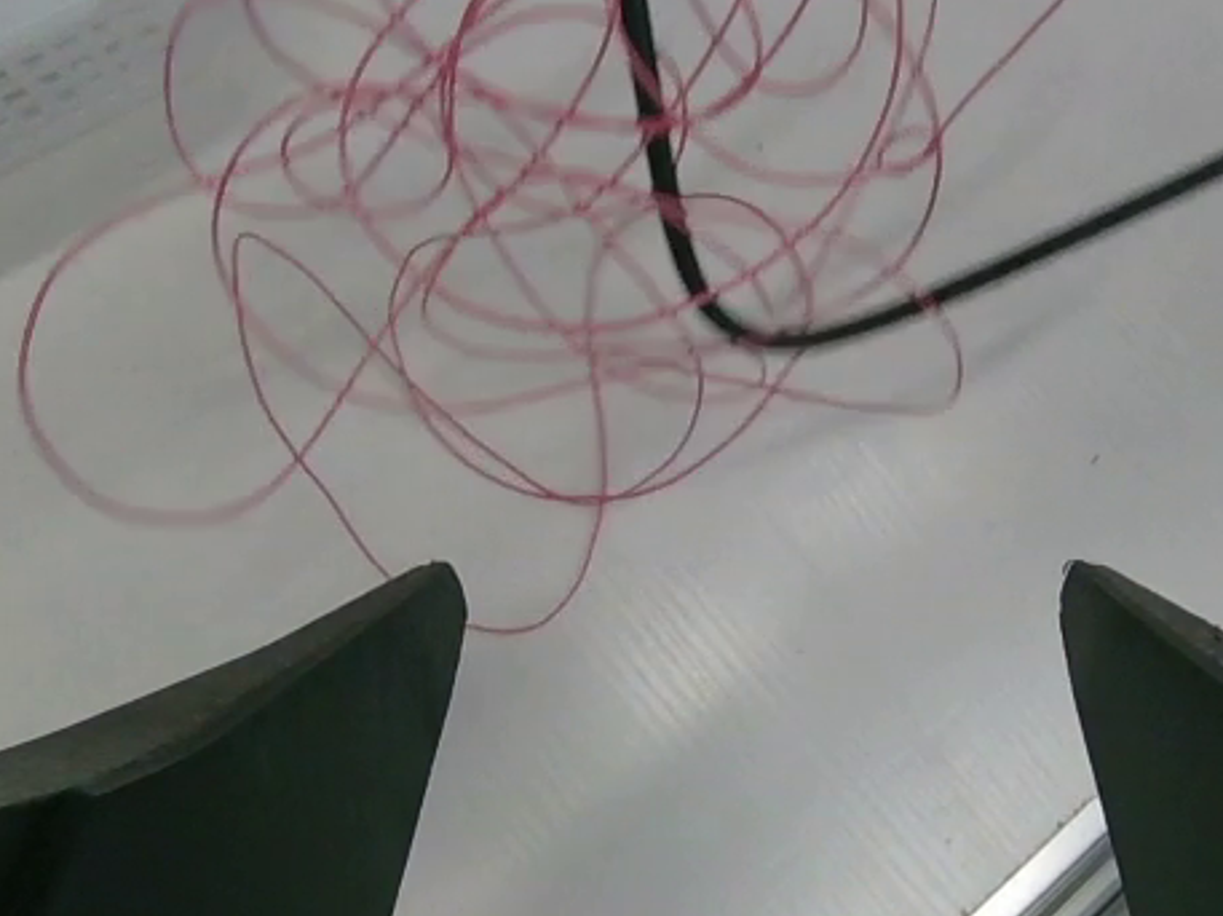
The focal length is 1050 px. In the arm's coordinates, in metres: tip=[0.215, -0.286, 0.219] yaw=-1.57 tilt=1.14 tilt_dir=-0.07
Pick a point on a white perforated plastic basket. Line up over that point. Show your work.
White perforated plastic basket: pixel (46, 52)
Where the gripper would land: (672, 673)
Error right in the picture ≈ -0.180 m
Error up in the picture ≈ 0.159 m
Picture right, in the arm's axes = (cos(yaw), sin(yaw)) = (cos(-1.57), sin(-1.57)) = (0.001, -1.000)
Picture up, in the arm's axes = (-sin(yaw), cos(yaw)) = (1.000, 0.001)
Move = error right × picture right + error up × picture up = -0.180 × (0.001, -1.000) + 0.159 × (1.000, 0.001) = (0.159, 0.180) m
Target = tip + move = (0.215, -0.286) + (0.159, 0.180) = (0.374, -0.106) m
Length of the move = √(0.159² + 0.180²) = 0.240 m
Lined up before moving (within 0.02 m)? 0.240 ≥ 0.02, so no
